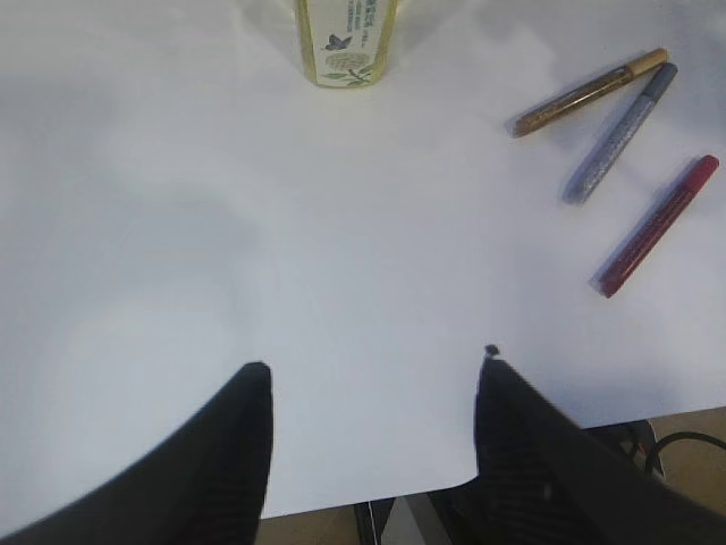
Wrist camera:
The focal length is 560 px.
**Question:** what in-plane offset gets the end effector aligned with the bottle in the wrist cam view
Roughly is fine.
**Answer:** Left by 1 inch; up by 3 inches

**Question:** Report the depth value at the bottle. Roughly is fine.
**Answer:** 13 inches

